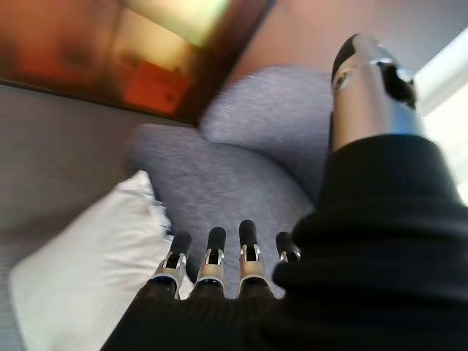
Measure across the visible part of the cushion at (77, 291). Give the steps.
Actual size ≈ 34.8 cm
Edges: (22, 335), (167, 221)
Apparent size = sqrt((167 - 22)^2 + (335 - 221)^2) = 184 px
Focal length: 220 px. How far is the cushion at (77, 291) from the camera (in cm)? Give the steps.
Distance from the camera = focal length * actual size / apparent size = 220 * 34.8 / 184 = 41.6 cm
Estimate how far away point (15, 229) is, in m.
0.573
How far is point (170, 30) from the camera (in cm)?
97.4
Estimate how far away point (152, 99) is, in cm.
118.7
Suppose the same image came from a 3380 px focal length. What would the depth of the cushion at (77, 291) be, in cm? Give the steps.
Distance from the camera = focal length * actual size / apparent size = 3380 * 34.8 / 184 = 639.3 cm
